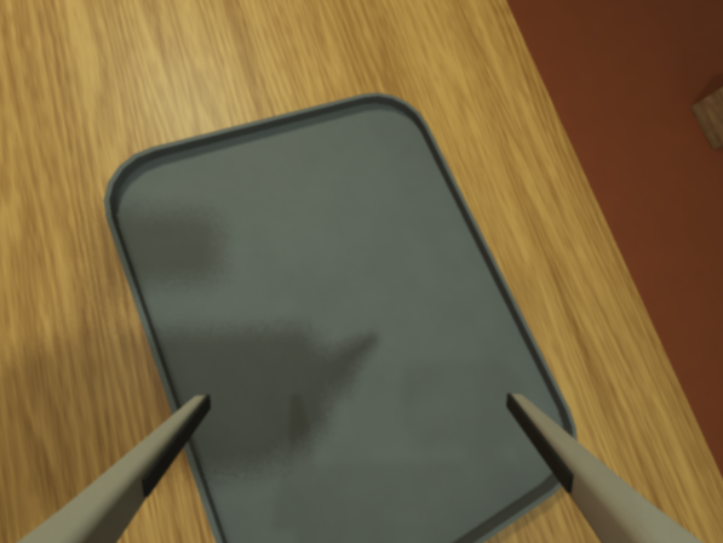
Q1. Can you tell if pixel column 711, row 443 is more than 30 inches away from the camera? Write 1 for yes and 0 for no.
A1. 1

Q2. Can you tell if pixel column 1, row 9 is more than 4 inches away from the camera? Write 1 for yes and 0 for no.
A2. 1

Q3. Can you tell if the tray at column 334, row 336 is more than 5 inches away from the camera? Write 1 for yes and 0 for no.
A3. 1

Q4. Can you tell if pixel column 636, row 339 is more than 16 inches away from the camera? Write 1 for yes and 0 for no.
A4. 0

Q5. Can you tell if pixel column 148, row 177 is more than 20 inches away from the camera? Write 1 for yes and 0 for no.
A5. 0

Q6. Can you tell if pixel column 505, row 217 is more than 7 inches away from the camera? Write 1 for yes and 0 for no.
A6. 1

